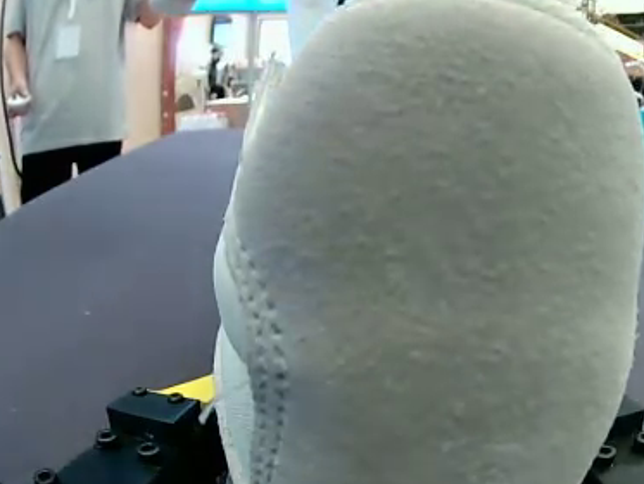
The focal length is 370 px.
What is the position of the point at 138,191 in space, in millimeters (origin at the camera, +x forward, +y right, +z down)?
(388, -217, -58)

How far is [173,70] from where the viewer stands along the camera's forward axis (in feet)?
12.837

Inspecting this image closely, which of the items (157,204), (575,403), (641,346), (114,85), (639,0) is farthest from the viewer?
(639,0)

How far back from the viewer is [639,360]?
130mm

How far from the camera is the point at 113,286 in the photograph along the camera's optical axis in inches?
8.01

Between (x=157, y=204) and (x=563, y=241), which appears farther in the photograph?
(x=157, y=204)

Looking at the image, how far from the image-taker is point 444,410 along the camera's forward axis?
41mm

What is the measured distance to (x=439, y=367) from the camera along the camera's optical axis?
0.135 feet

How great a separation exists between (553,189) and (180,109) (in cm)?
474.0

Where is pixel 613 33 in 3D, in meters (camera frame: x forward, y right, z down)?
(3.667, 4.471, -3.408)

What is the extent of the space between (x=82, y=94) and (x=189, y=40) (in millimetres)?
3802

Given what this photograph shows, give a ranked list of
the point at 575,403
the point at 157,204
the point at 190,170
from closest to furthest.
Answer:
the point at 575,403, the point at 157,204, the point at 190,170

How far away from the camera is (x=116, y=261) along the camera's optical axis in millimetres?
233

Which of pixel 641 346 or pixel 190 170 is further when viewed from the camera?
pixel 190 170

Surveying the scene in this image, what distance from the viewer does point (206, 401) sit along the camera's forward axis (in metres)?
0.085

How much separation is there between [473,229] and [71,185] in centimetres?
54.0

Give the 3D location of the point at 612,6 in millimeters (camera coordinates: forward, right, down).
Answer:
(3774, 4809, -4209)

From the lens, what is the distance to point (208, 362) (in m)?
0.150

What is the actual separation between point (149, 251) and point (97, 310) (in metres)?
0.075

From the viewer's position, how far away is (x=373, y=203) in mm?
44

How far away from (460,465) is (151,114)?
15.225ft

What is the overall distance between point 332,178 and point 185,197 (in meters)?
0.347

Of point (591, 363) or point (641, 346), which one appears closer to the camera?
point (591, 363)
